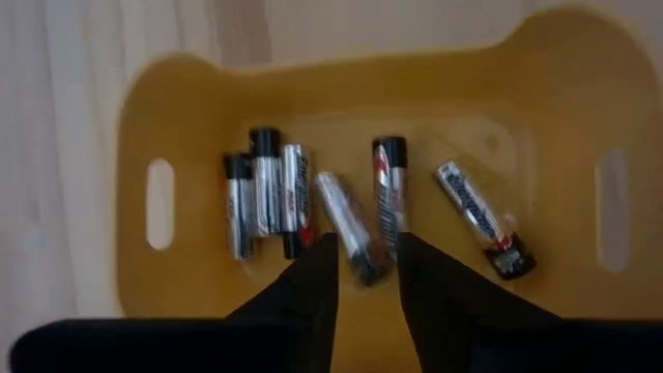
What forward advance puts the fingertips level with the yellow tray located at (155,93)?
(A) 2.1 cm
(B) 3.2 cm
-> A
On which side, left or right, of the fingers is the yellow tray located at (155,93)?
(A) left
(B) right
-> A
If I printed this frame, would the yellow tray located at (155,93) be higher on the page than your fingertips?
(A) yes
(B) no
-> A
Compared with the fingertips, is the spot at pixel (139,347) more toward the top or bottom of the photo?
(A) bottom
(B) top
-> A
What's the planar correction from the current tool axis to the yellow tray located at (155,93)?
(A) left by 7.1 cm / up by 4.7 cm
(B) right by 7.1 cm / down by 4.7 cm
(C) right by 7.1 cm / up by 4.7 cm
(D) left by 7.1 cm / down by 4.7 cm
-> A
